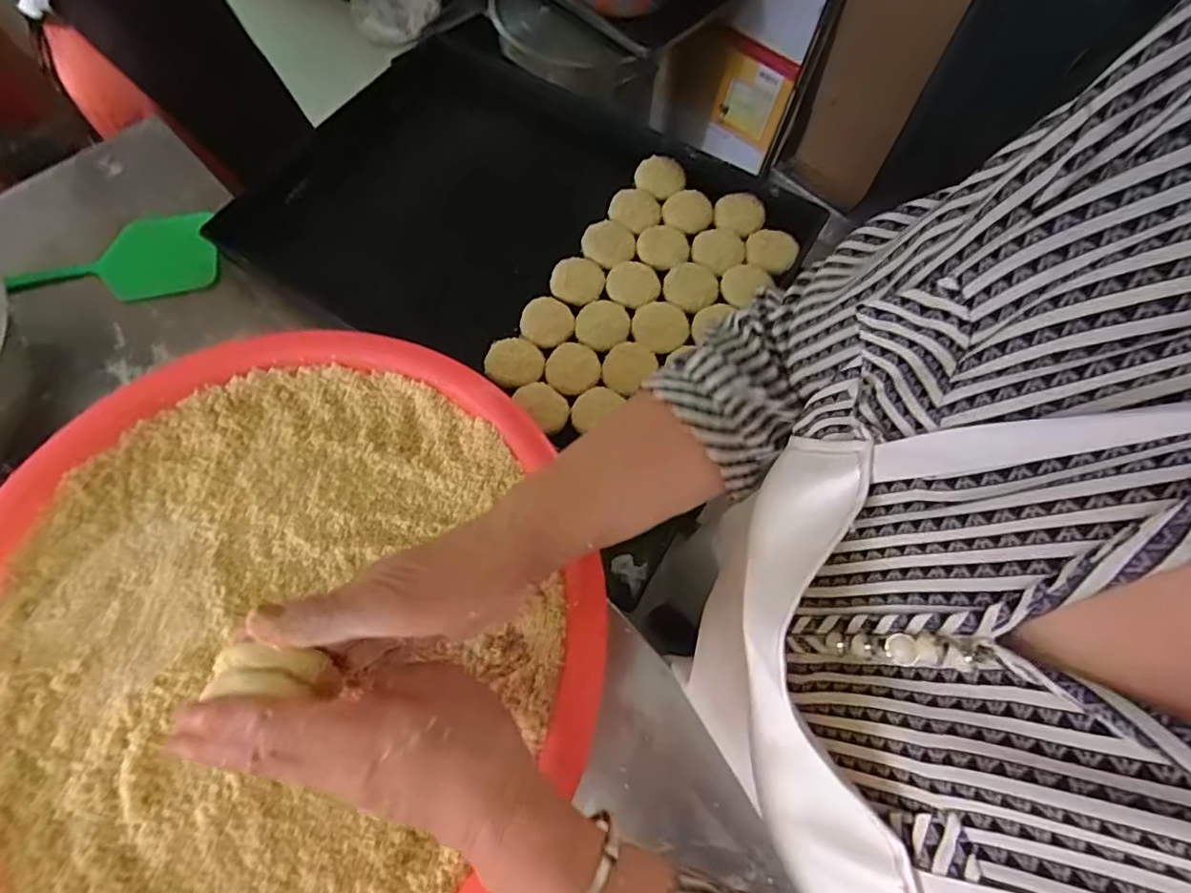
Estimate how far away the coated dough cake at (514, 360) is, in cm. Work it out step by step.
Opposite edges: (483, 362), (545, 362)
Actual size ≈ 6.2 cm
Size in pixels = 545 − 483 = 62 px
Focal length ≈ 580 px
Distance = focal length × actual size / size in pixels = 580 × 6.2 / 62 = 58.0 cm
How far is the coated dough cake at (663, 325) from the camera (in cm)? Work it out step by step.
Opposite edges: (630, 329), (689, 329)
Actual size ≈ 6.2 cm
Size in pixels = 689 − 630 = 59 px
Distance = focal length × actual size / size in pixels = 580 × 6.2 / 59 = 60.9 cm
